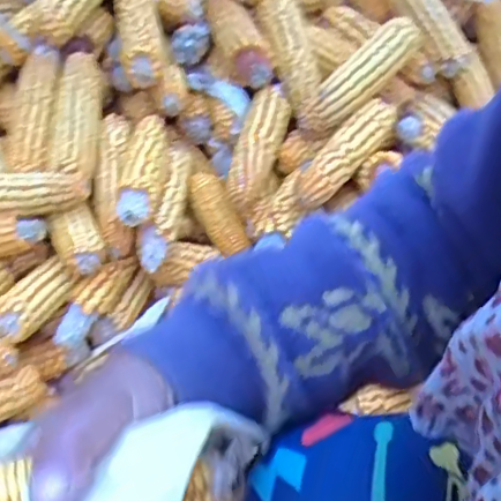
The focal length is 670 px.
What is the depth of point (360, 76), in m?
0.76
